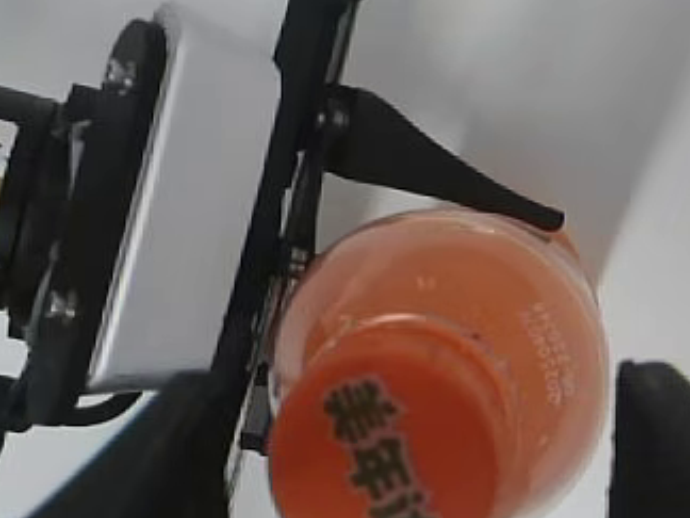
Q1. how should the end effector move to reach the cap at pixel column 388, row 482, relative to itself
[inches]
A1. left by 0.2 in, then down by 0.2 in, then forward by 0.1 in

